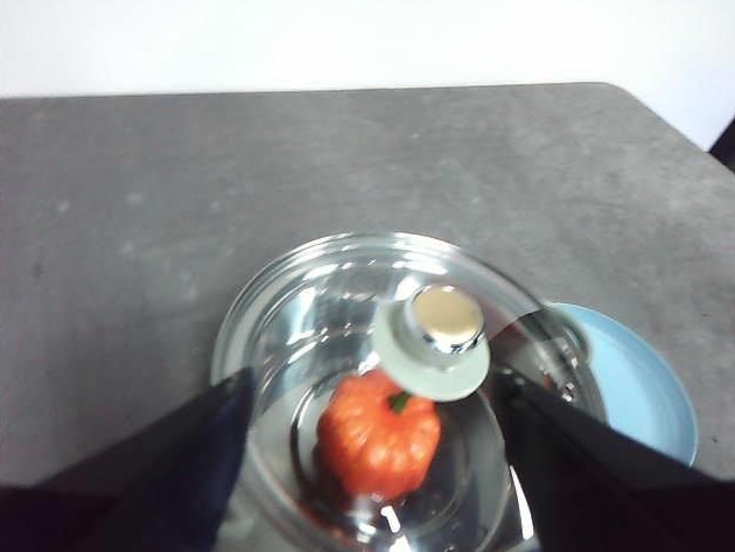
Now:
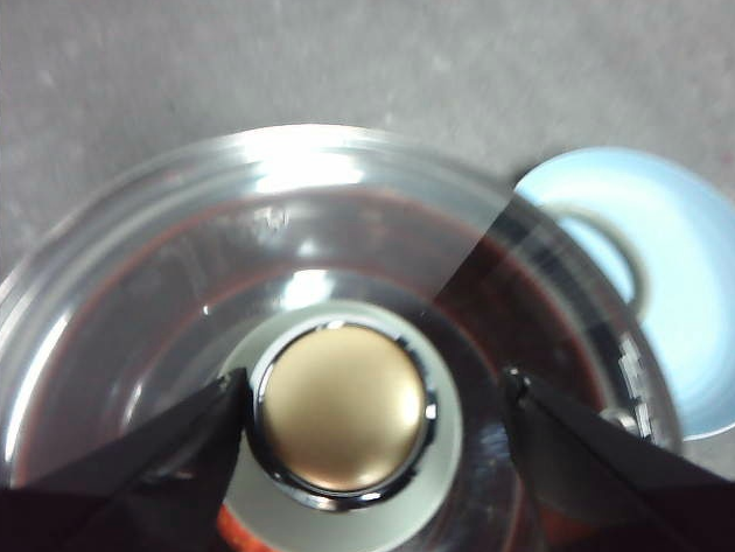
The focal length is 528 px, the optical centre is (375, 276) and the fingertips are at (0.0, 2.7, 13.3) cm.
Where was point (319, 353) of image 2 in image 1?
[437, 294]
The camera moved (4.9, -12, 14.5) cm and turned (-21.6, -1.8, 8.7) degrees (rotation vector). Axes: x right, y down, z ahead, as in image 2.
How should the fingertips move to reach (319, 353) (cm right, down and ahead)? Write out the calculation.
Same point in image 1: (437, 294)
Lens distortion: small
With the camera's turn undone = (437, 294) rotated by (21.6, 1.8, -8.7) degrees = (445, 76)
Parallax in y = 76 - 353 = -277 px
Pixels from centre = 76 - 276 = -200 px
Depth = (focal length * move down - pixels from centre * move ahead) / parallax = (528 * (-12) - (-200) * 14.5) / (-277) = (-6336 - (-2900)) / (-277) = -3436 / (-277) = 12.4 cm
Right of the camera = (x - centre x) * depth / focal length = (319 - 375) * 12.4 / 528 = -1.3 cm
Down from the camera = (y - centre y) * depth / focal length = (353 - 276) * 12.4 / 528 = 1.8 cm
From the fingertips = (right, down, depth) - fingertips = (-1.3, 1.8, 12.4) - (0.0, 2.7, 13.3) = (-1.3, -0.9, -0.9) cm
If I closed now, would that point be between the fingertips? maybe
